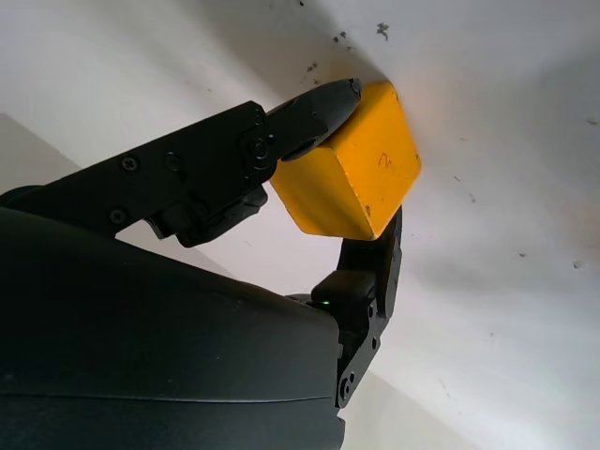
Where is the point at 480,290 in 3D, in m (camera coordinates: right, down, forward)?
(0.116, 0.043, 0.246)

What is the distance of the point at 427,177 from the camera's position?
0.608 feet

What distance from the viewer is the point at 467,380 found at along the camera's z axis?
0.415 metres

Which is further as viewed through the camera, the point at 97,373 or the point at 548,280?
the point at 548,280

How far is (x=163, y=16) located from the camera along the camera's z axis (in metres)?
0.188

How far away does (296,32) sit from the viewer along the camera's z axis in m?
0.155

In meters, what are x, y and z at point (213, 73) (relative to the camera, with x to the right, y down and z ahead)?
(-0.053, -0.085, 0.205)

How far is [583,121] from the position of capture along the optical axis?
123mm

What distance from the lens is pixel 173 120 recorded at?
27.4 cm

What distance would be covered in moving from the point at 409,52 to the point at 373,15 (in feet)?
0.060

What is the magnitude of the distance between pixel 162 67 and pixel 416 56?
162mm

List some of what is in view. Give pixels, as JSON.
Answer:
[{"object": "block", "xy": [352, 169]}]

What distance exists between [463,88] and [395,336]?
33.9 cm

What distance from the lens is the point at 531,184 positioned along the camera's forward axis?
0.155 m

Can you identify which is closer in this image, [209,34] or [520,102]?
[520,102]

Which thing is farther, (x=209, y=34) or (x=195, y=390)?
(x=209, y=34)

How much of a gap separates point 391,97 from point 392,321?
290 mm

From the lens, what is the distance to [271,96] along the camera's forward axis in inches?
7.69
